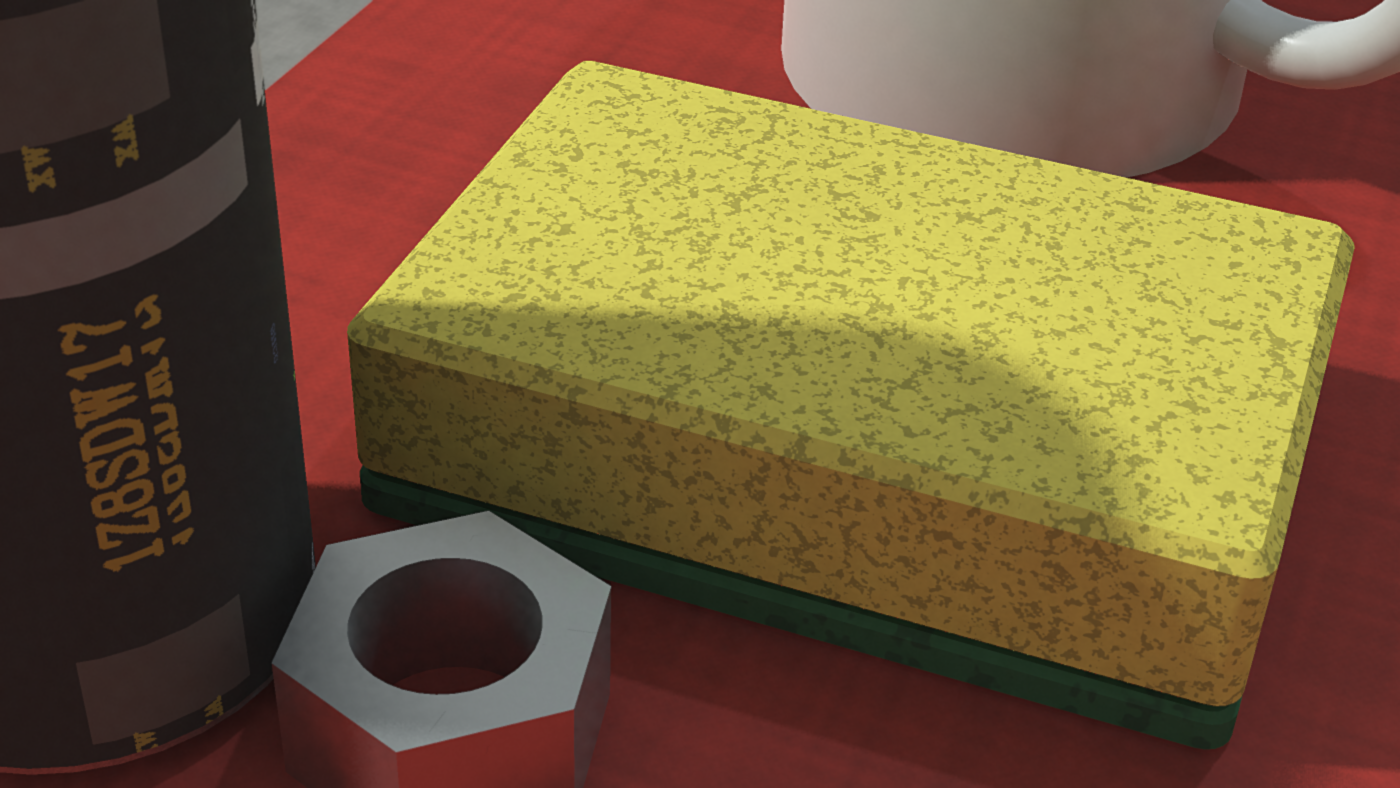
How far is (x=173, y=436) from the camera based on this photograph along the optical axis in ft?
0.679

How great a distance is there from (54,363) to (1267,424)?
0.130m

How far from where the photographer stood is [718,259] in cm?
26.1

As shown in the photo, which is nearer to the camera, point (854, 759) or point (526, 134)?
point (854, 759)

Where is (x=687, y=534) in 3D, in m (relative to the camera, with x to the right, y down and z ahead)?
(-0.001, 0.016, 0.247)

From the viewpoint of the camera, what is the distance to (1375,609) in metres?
0.258

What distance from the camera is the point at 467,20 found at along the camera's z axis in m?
0.366

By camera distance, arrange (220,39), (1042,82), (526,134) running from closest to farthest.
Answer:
(220,39)
(526,134)
(1042,82)

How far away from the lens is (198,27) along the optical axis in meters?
0.188

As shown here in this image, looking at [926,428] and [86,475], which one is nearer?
[86,475]

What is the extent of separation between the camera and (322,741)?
222 mm

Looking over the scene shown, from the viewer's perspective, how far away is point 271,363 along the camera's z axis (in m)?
0.218

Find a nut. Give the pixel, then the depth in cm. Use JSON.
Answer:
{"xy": [437, 622], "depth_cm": 24.1}

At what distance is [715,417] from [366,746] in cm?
5.3

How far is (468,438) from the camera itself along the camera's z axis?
0.823 ft

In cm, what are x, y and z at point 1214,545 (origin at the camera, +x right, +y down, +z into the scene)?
(5.4, 1.6, 22.3)

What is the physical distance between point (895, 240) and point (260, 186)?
88 mm
